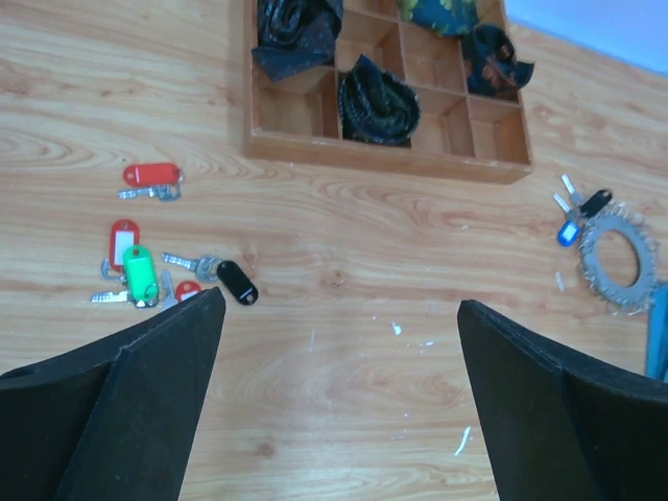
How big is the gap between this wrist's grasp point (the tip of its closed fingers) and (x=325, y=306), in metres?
0.27

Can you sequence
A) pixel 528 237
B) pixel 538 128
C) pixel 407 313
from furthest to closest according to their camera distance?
pixel 538 128 → pixel 528 237 → pixel 407 313

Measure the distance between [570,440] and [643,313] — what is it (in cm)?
63.7

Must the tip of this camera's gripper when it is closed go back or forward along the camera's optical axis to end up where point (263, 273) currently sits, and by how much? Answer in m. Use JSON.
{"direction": "forward", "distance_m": 0.248}

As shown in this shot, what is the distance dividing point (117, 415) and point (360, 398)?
0.34m

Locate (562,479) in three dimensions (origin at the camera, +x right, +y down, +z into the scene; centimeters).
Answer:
(4.3, 4.4, 7.9)

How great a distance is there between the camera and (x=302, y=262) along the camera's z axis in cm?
41.4

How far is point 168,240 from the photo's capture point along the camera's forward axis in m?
0.37

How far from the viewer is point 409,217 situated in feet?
1.55

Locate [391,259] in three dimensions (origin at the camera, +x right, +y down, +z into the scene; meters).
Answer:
(0.057, 0.006, 0.451)

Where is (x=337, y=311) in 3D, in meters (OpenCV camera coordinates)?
(-0.003, 0.058, 0.415)

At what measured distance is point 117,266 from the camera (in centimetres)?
35.0

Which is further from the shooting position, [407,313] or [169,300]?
[407,313]

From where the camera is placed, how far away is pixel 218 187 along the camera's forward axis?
402 millimetres

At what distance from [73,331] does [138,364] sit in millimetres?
300

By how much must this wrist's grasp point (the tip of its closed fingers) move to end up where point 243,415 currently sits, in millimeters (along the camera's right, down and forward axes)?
(-85, 125, 211)

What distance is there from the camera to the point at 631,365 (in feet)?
1.79

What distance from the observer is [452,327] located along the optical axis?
45.8 cm

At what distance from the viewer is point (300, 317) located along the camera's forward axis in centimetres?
40.0

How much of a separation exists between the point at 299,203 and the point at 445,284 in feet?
0.62

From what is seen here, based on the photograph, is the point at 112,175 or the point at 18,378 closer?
the point at 18,378

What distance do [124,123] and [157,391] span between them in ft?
1.20

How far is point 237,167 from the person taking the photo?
1.359ft

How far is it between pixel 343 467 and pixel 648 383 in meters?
0.35

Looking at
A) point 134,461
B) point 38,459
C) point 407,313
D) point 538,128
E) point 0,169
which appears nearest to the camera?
point 38,459

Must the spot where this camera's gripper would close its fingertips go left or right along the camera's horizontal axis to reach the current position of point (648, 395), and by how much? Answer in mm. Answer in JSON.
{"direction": "right", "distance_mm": 49}

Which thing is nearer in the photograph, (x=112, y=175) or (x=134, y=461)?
(x=134, y=461)
